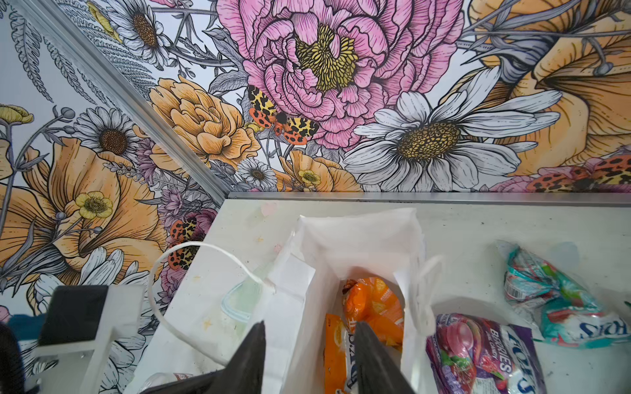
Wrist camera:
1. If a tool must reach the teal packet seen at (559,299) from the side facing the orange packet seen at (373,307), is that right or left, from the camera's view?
left
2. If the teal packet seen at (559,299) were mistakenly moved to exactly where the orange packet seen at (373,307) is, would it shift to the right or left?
left
